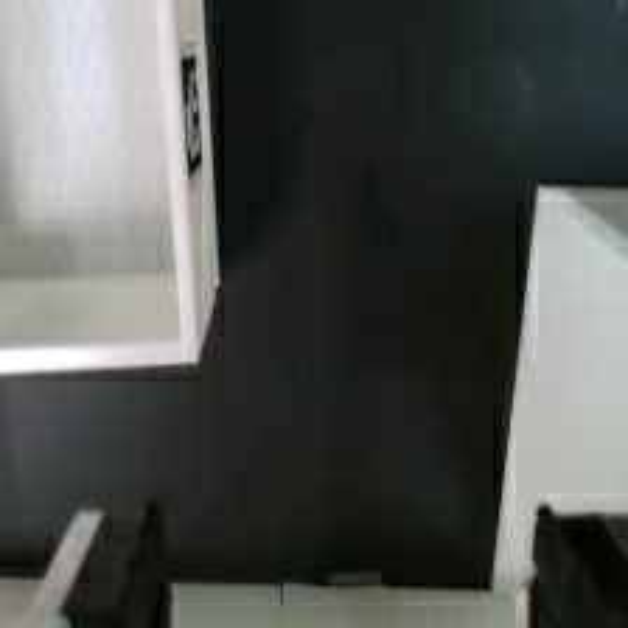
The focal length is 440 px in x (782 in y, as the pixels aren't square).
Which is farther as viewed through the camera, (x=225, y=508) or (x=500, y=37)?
(x=225, y=508)

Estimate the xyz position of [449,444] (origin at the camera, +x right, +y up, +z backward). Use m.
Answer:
(0.060, -0.035, -0.203)

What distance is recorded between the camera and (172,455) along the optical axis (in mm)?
198

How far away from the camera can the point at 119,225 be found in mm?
175

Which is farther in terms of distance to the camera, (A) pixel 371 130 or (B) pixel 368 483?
(B) pixel 368 483

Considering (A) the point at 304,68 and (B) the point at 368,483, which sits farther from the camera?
(B) the point at 368,483

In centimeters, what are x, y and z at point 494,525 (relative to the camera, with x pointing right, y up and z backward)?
(8.4, -5.8, -21.3)

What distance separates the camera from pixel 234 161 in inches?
6.81

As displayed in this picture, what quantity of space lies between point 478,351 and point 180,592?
5.93 inches

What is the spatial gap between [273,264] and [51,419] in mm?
103

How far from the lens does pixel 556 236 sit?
0.185 m

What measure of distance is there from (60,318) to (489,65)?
16.3 centimetres

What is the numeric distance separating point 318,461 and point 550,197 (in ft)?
0.382

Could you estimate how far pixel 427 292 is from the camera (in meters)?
0.187

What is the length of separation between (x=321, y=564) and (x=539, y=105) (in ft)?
0.484

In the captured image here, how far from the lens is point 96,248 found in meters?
0.177

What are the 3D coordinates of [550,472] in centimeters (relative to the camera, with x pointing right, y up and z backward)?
(10.8, -4.3, -20.8)

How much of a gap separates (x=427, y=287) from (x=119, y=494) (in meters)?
0.146

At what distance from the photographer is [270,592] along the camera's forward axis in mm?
212

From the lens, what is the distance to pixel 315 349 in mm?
190

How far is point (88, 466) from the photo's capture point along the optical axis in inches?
7.75
